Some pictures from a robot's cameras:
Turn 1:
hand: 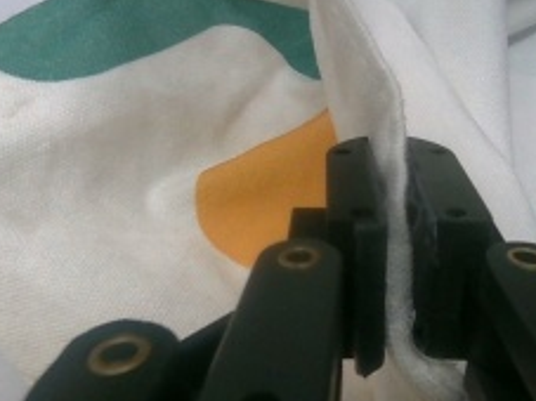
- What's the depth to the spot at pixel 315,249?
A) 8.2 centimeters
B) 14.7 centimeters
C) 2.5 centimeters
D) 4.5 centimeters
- A
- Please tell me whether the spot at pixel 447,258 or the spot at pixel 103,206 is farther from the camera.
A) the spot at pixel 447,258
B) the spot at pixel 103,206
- B
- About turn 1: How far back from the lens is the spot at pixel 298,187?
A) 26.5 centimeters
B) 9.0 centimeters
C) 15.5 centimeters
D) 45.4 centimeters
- C
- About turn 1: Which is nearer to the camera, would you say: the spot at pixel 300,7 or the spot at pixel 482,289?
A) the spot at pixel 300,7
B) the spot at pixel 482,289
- B
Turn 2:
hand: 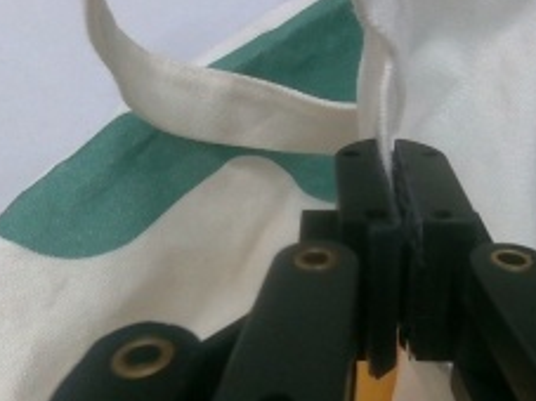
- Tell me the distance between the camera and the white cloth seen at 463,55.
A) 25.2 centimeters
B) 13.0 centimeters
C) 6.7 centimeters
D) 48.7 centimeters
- B
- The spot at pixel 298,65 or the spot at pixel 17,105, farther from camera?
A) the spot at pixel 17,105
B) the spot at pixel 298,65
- A
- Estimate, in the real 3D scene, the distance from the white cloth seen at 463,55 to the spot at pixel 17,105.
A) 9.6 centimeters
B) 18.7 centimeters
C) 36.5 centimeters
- B
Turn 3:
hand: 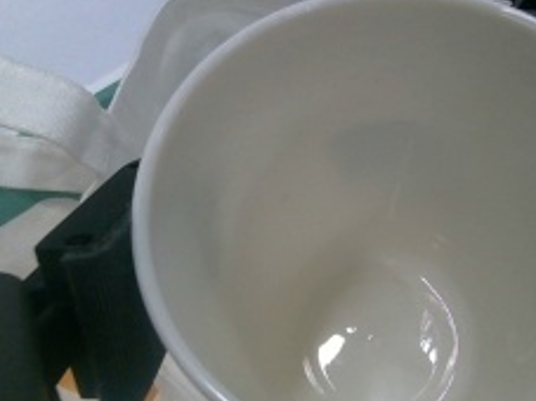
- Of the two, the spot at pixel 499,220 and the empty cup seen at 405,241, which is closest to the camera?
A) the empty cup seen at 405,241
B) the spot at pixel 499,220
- B
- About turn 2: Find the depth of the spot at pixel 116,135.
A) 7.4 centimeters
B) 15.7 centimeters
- B
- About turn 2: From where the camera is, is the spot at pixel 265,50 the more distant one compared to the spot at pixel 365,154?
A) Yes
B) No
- A
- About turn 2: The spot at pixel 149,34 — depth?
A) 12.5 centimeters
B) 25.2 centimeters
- B
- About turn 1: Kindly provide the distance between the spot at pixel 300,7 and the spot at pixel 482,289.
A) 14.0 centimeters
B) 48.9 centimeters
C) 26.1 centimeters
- A
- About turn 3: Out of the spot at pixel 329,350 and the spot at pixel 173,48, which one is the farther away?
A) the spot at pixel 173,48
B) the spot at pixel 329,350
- A
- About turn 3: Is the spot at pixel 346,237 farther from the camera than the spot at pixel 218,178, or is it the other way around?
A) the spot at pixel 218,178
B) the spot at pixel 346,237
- B
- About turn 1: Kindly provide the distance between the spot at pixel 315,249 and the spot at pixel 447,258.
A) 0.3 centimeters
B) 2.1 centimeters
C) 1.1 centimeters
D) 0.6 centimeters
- B
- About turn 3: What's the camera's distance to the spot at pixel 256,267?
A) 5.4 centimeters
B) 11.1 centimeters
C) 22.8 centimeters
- B
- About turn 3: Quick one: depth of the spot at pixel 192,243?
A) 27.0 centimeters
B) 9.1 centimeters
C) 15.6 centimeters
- B
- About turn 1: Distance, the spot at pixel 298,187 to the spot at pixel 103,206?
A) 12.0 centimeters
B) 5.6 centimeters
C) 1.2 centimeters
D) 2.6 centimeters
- B
